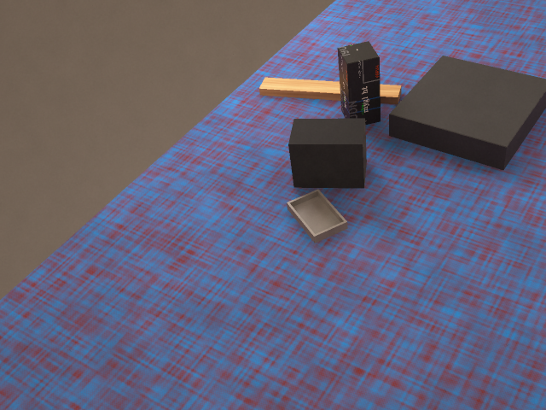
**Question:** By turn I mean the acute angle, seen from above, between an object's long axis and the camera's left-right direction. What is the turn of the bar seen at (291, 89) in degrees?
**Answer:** 17

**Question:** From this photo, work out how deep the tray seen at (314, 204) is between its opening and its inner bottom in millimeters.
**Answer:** 8

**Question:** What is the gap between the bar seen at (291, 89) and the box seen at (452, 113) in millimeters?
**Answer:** 24

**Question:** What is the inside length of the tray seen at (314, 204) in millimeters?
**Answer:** 62

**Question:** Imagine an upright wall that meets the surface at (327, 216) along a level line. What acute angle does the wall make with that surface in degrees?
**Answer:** 90

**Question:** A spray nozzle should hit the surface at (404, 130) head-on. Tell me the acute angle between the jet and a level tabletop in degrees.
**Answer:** 0

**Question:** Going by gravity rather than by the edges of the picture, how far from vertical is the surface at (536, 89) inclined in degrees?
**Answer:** 90

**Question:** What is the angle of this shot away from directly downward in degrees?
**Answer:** 48

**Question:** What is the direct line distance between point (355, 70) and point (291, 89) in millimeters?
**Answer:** 145

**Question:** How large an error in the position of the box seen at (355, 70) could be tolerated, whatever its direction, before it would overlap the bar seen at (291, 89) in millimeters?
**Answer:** 4

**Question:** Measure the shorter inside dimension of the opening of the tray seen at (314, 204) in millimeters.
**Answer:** 37

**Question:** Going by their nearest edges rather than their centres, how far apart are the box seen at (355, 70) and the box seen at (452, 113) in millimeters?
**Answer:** 25

